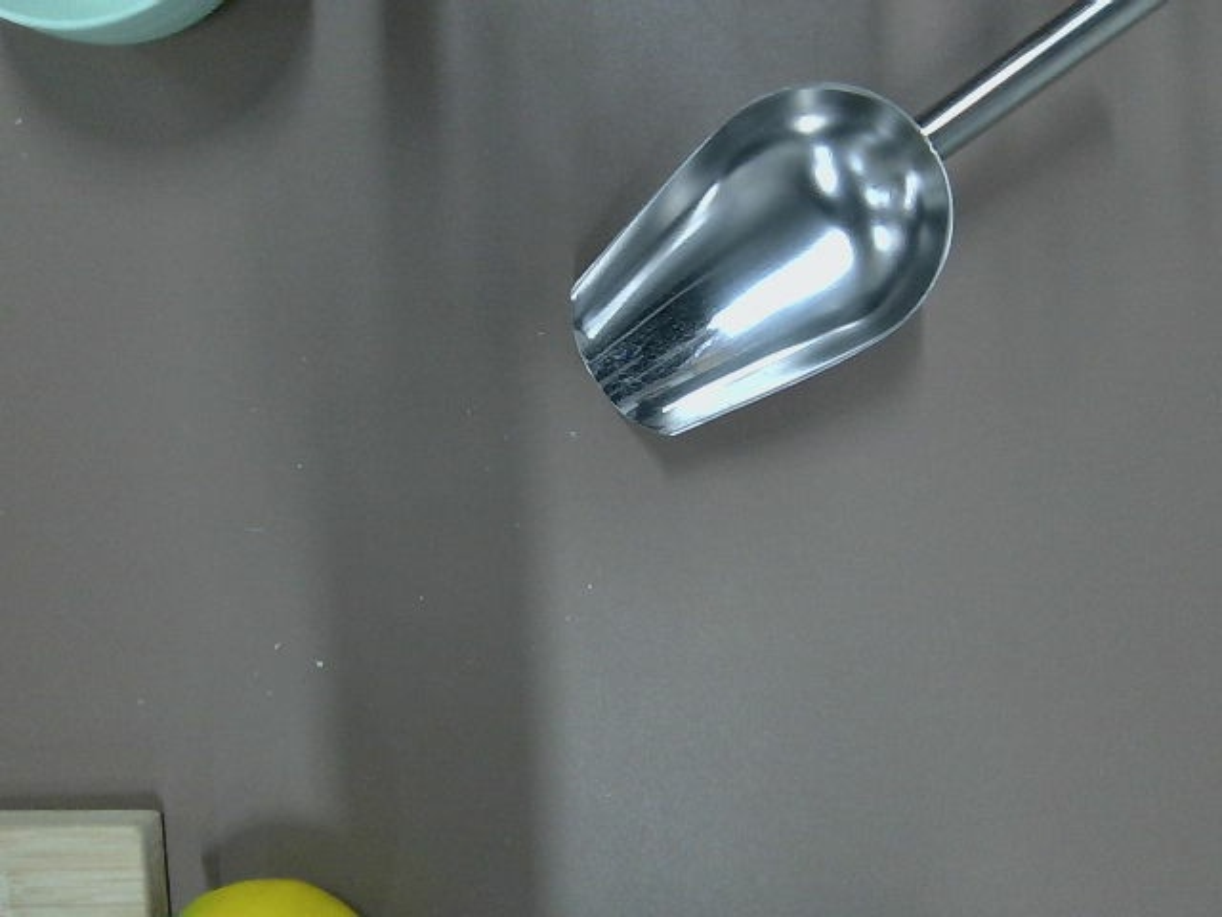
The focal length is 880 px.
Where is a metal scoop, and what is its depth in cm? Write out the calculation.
Position in the image: (795, 239)
Edge pixels: (779, 92), (943, 257)
Apparent span = √((943 − 779)² + (257 − 92)²) = 233 px
Physical span ≈ 8.3 cm
Distance from the camera = focal length × physical span ÷ apparent span = 880 × 8.3 ÷ 233 = 31.3 cm
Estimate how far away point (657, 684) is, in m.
0.366
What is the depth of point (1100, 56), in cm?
35.2
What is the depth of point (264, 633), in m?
0.373
